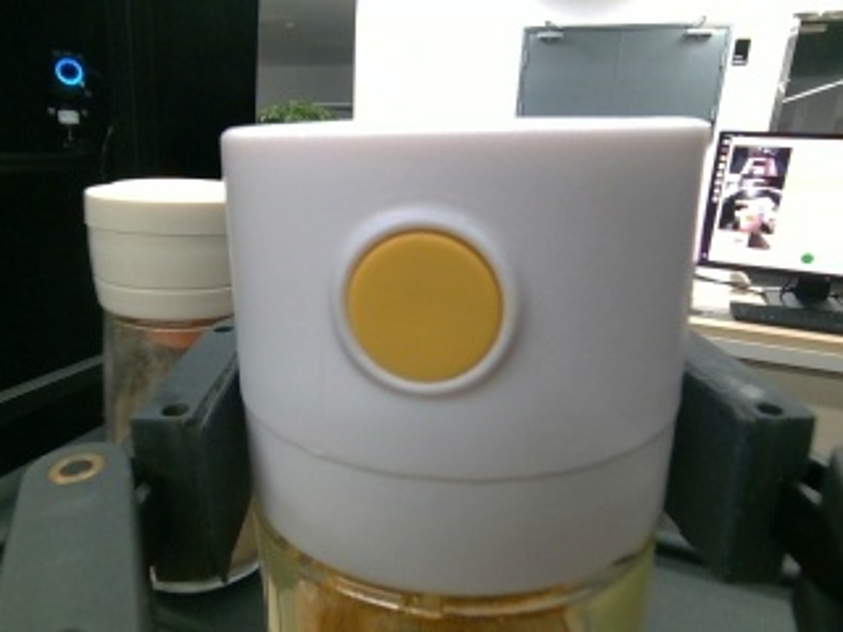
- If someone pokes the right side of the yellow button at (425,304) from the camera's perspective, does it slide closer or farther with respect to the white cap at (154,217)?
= closer
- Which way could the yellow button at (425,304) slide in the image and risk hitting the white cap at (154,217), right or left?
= left
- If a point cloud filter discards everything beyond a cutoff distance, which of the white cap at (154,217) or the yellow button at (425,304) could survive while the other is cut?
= the yellow button
